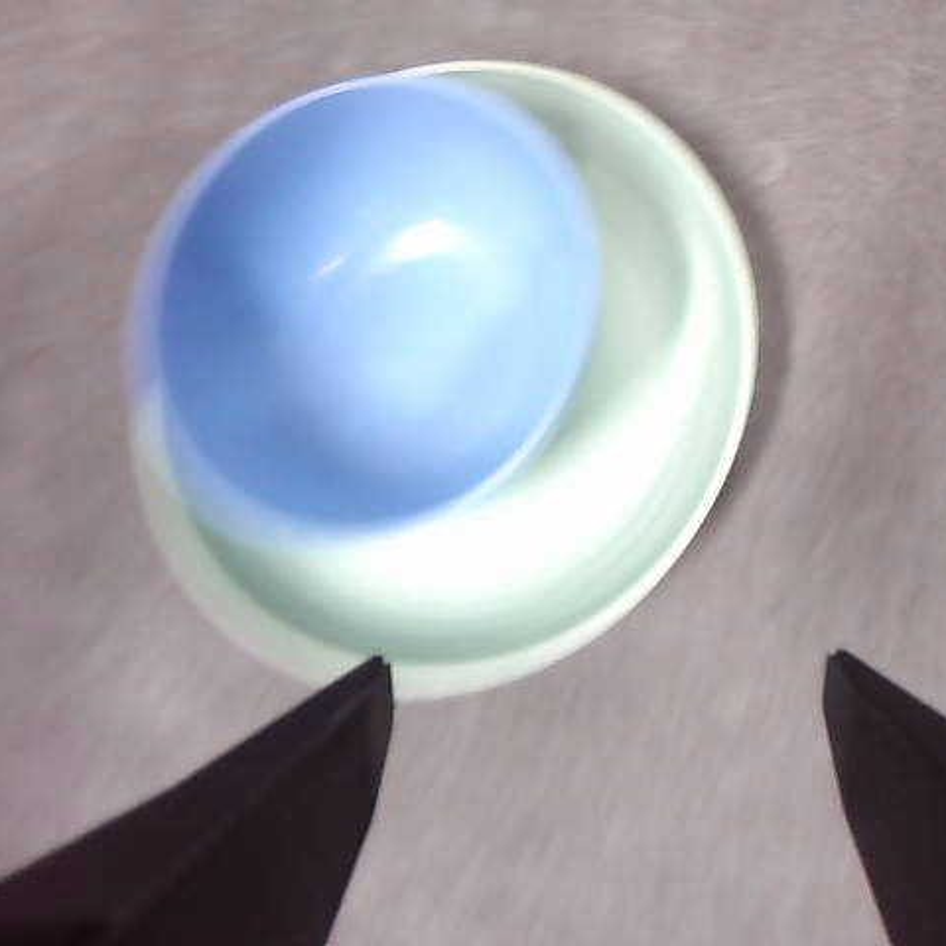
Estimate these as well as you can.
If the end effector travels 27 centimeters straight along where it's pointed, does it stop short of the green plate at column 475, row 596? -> no
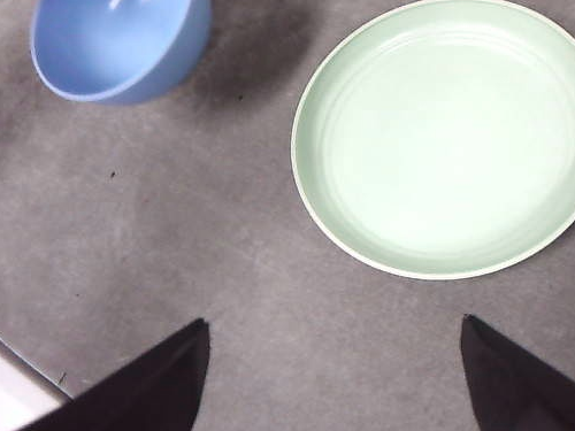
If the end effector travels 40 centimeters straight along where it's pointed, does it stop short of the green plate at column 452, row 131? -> no
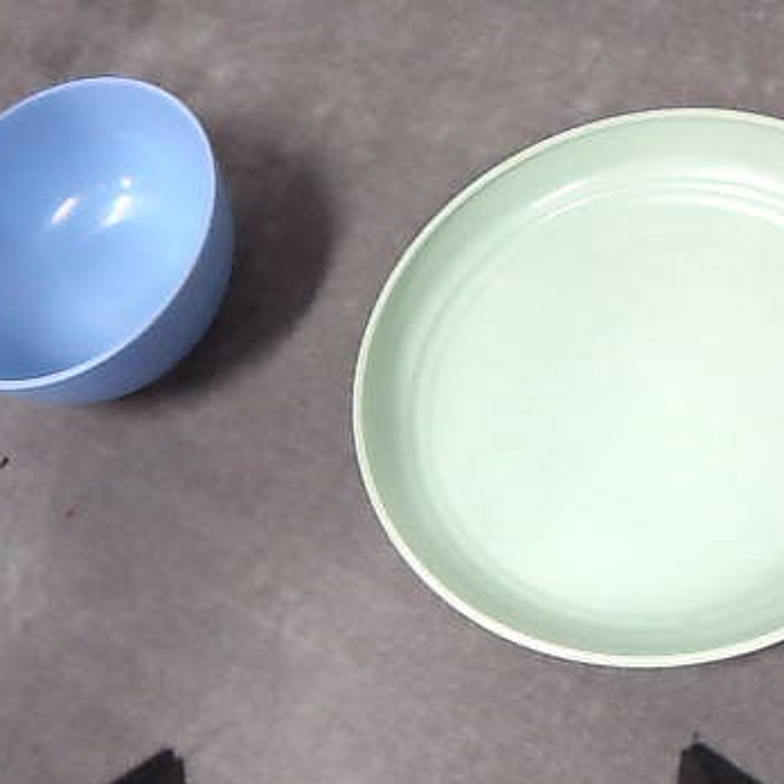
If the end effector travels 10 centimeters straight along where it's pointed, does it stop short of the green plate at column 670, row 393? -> yes
